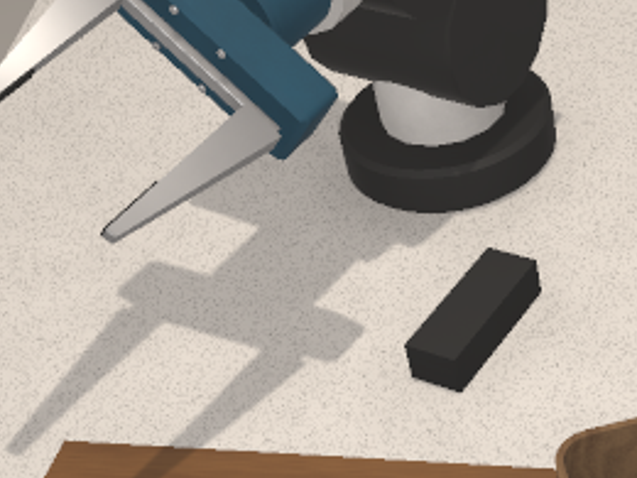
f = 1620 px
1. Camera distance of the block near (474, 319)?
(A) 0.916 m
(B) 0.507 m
(A)
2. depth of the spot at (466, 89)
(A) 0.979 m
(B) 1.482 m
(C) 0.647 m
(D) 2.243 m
(A)
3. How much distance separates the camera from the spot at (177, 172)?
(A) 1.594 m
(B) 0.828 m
(B)
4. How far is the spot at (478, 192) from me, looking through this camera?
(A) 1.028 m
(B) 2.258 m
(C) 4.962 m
(A)
